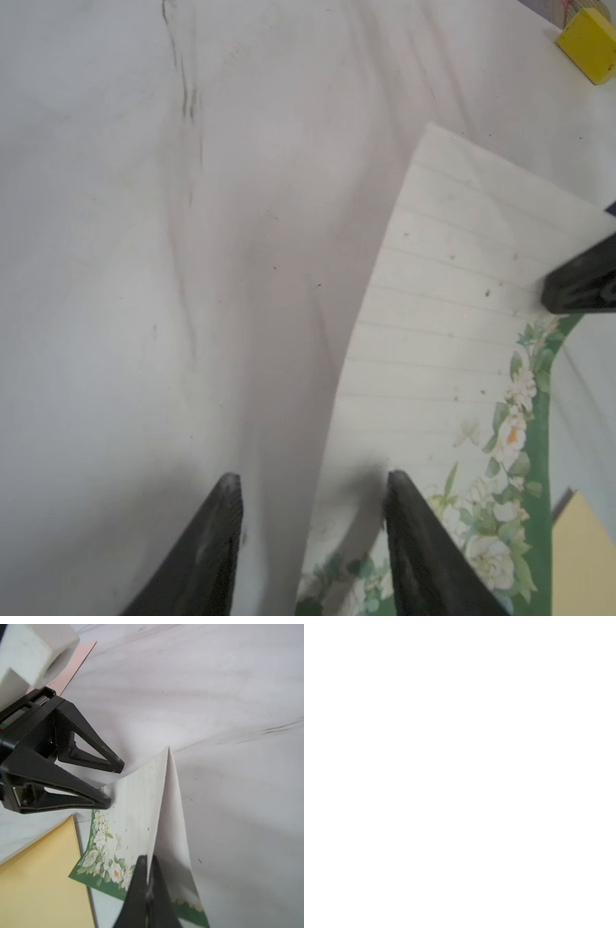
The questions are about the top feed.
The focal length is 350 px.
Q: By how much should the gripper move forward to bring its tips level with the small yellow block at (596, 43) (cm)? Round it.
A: 33
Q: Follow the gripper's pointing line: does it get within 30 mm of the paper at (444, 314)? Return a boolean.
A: False
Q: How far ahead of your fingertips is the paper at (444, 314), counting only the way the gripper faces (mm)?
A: 24
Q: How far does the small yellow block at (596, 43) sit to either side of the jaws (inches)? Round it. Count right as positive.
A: +10
